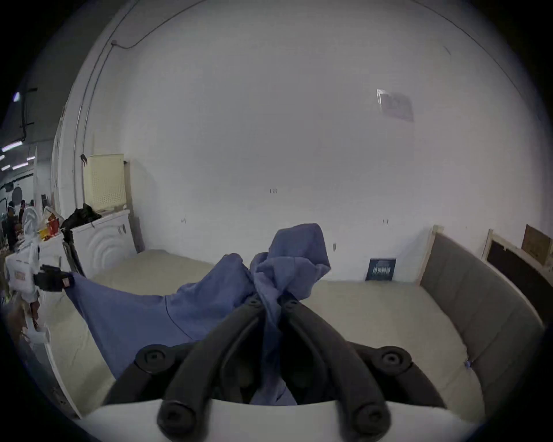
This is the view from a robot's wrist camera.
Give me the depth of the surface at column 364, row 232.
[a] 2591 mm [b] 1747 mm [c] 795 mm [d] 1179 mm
c
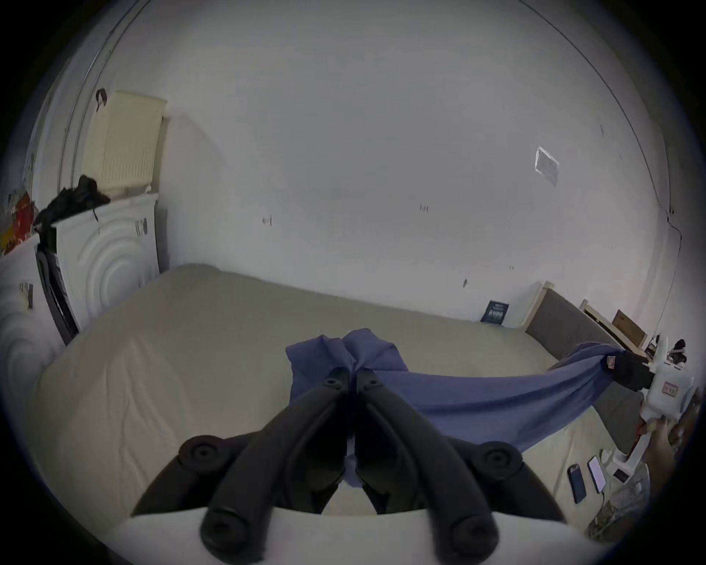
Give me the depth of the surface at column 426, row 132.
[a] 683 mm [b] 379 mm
a
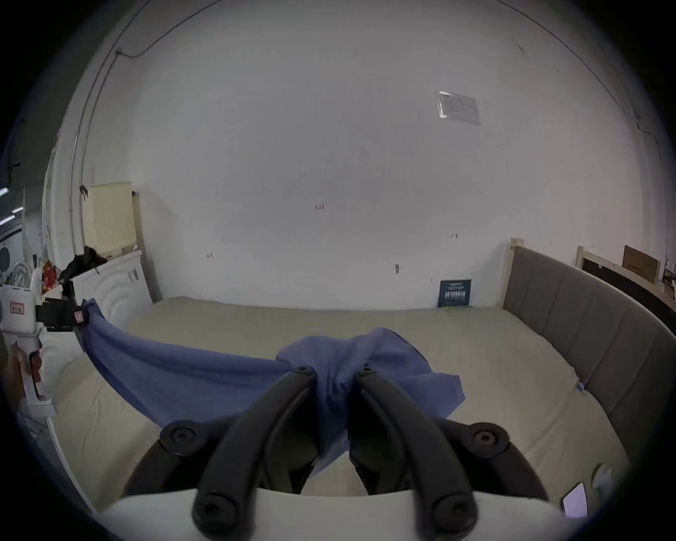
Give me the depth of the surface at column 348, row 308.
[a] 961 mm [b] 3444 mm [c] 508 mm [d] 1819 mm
a
